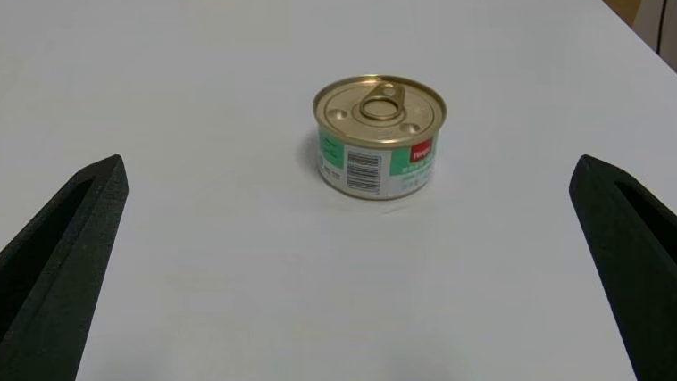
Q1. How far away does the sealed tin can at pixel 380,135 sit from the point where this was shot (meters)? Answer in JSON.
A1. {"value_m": 0.299}

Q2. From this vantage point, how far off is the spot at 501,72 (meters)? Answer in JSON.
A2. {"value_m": 0.436}

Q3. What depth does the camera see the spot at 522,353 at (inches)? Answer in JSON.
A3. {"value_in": 10.0}

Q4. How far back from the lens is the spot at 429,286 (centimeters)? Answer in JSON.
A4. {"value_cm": 27.9}

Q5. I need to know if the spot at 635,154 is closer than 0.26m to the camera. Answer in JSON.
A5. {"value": false}

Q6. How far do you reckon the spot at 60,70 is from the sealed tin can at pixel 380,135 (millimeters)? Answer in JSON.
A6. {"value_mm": 271}

